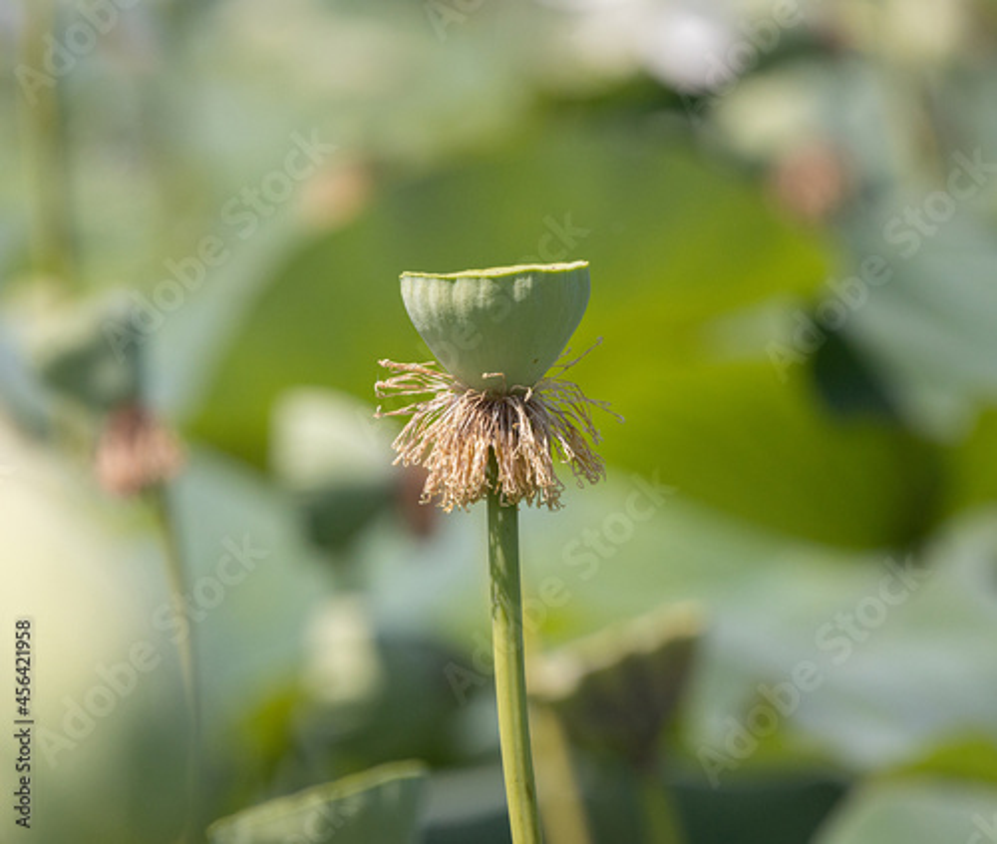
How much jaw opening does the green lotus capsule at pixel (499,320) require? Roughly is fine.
7 cm.
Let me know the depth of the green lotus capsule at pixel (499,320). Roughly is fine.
76 cm.
